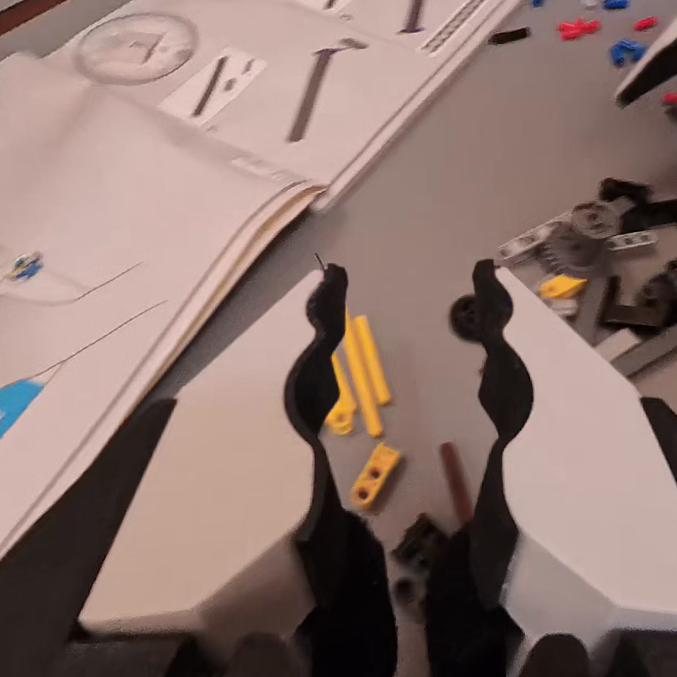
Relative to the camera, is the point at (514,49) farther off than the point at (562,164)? yes
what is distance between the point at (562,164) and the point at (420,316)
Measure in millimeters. roughly 116 mm
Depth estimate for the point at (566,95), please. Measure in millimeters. roughly 299 mm
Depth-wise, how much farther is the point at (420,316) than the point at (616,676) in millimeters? roughly 173 mm
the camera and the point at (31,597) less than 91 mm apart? yes
